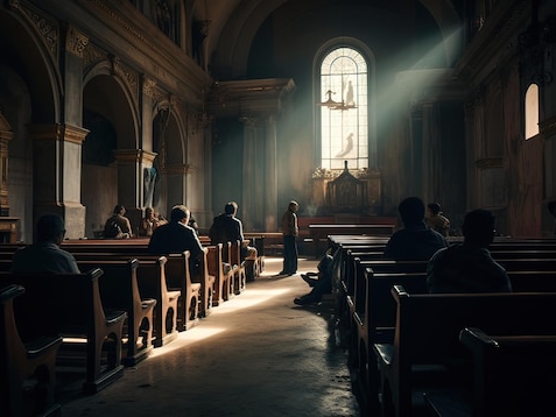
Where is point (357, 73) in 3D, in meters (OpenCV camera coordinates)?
(2.85, -4.85, 18.99)

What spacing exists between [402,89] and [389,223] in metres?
4.68

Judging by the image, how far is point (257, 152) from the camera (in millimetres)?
18001

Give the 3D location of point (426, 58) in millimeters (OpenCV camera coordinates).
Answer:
(4981, -5047, 17865)

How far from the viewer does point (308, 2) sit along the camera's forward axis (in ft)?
61.9

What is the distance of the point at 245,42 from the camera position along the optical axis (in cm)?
1889

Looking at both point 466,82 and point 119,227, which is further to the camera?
point 466,82

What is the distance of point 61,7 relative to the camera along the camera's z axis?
31.1ft

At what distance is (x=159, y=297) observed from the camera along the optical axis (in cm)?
477

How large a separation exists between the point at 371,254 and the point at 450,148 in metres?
13.3

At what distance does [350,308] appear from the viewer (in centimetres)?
431

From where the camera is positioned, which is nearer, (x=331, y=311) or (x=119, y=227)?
(x=331, y=311)

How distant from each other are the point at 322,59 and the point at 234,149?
4580 mm

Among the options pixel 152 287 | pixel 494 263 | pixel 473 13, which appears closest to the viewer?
pixel 494 263

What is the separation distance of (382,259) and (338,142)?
15.0 meters

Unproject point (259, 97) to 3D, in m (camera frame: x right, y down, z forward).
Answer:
(-0.64, -3.78, 17.79)

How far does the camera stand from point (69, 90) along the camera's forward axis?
989 centimetres

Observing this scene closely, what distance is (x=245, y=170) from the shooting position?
59.1 ft

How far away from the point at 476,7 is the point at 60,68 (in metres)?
12.0

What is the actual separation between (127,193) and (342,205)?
7.95 metres

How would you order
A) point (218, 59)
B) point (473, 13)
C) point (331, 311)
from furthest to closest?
point (218, 59)
point (473, 13)
point (331, 311)

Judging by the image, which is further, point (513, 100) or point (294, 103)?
point (294, 103)

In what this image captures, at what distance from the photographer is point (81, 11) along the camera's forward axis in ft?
33.5
